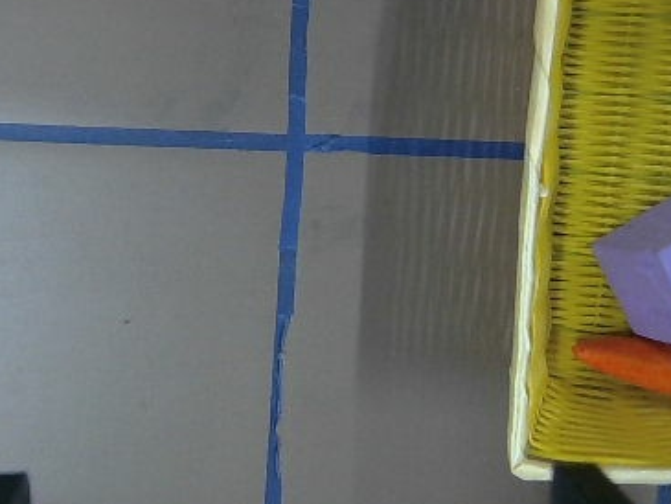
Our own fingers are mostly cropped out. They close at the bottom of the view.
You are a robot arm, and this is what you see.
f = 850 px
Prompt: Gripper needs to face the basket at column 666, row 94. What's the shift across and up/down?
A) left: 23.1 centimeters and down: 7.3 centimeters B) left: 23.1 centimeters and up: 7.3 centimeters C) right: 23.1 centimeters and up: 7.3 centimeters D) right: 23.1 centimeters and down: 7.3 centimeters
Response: C) right: 23.1 centimeters and up: 7.3 centimeters

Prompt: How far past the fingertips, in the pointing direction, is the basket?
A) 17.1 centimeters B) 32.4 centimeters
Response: B) 32.4 centimeters

